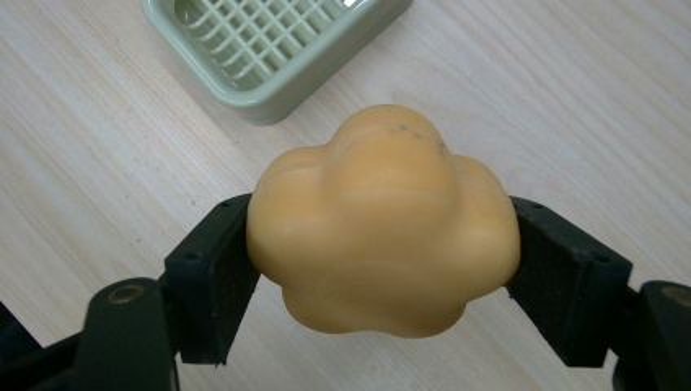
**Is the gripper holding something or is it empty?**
The gripper is holding a rounded, lumpy object between its two fingers.

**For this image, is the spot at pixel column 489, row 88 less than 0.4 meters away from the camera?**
Yes

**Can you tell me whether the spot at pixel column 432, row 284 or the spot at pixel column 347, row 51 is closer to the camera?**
The spot at pixel column 432, row 284

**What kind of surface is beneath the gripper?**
It is a light surface with a wood-grain pattern.

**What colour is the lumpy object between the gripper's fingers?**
Yellowish orange

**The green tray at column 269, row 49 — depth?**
0.174 meters

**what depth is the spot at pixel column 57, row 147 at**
0.200 meters

